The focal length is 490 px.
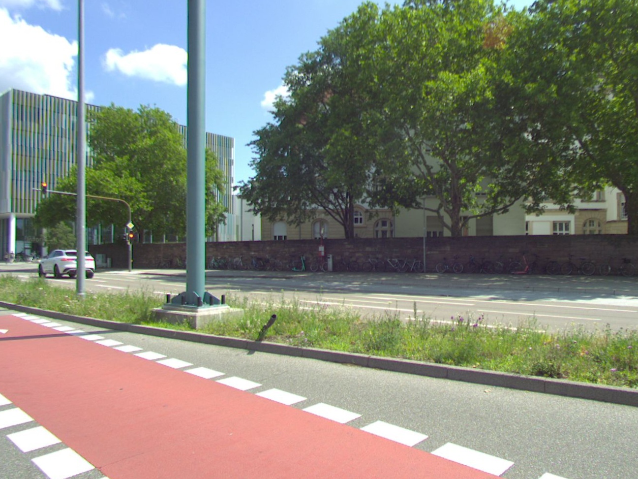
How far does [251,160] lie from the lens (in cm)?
3580

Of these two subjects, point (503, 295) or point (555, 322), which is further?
point (503, 295)

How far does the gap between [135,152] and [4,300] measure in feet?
122

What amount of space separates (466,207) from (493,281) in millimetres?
11485

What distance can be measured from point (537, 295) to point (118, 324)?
14.8 m

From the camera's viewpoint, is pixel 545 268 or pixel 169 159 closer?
pixel 545 268

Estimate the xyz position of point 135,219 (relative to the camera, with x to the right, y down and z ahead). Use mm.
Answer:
(-16357, -1781, 45444)

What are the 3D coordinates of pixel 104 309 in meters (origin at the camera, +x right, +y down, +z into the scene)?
(-4.22, 1.35, 10.10)

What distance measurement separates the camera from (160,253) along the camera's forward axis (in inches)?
1817

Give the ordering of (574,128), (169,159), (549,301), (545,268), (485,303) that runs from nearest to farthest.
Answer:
(485,303) → (549,301) → (574,128) → (545,268) → (169,159)

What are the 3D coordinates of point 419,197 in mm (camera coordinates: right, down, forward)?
(6610, -2717, 31804)

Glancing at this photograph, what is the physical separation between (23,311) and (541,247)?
24361 millimetres

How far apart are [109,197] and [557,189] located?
116 ft

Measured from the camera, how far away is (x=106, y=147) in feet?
171

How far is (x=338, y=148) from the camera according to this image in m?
25.9

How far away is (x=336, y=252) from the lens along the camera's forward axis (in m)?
34.0

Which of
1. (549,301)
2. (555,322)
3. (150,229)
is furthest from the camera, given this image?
(150,229)

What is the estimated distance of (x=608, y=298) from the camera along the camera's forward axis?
16.2m

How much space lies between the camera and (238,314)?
343 inches

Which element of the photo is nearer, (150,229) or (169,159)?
(169,159)

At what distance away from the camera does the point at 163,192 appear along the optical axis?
52876mm

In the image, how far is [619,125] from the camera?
22.5 m

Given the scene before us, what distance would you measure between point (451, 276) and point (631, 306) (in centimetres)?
1378
